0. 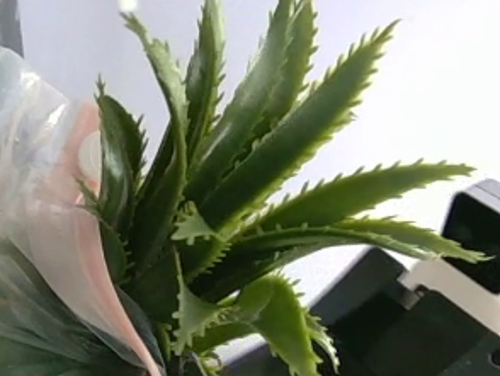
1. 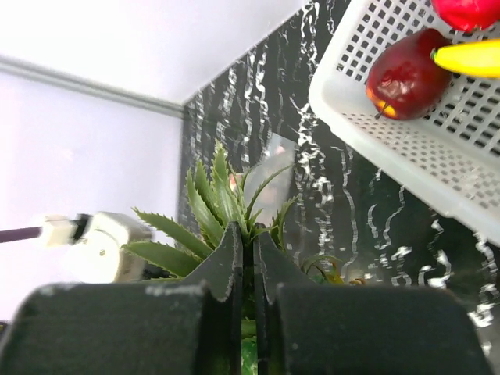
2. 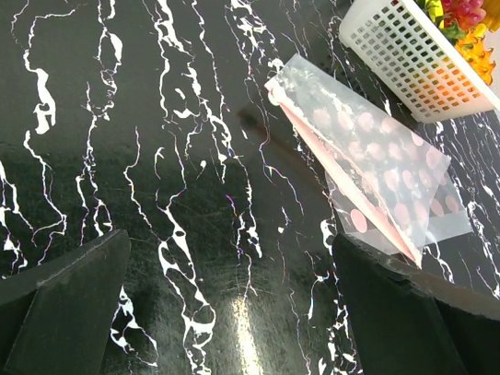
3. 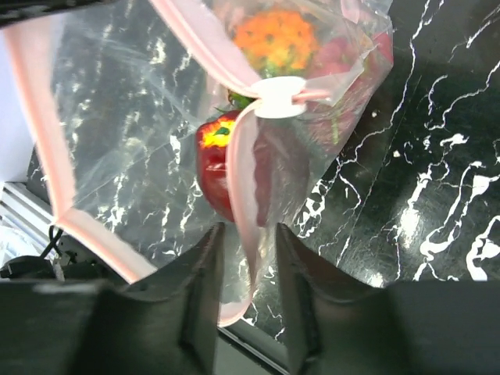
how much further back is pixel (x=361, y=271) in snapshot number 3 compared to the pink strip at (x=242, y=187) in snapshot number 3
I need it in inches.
8.4 in
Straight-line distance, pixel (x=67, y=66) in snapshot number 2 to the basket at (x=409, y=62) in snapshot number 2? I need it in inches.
15.9 in
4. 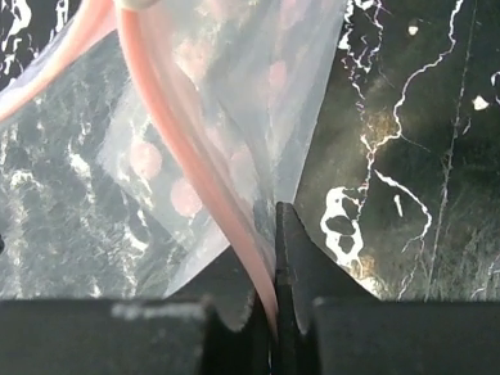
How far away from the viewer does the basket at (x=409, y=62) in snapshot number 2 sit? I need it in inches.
18.4 in
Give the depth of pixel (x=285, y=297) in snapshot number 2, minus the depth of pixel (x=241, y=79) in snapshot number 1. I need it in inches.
-14.7 in
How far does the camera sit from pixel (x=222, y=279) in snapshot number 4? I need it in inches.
3.6 in
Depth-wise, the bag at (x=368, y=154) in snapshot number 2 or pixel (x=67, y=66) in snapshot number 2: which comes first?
Pixel (x=67, y=66) in snapshot number 2
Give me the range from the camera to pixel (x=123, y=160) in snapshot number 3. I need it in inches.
18.8 in
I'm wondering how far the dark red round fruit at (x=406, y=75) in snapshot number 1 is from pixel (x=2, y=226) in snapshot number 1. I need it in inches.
32.5 in
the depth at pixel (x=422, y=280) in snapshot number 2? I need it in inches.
3.9 in
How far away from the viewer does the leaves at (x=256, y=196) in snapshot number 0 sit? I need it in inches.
5.3 in
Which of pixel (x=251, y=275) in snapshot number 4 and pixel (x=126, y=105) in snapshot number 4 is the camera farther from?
Pixel (x=126, y=105) in snapshot number 4
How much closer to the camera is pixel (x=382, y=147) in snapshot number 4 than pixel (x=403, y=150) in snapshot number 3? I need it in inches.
2.3 in
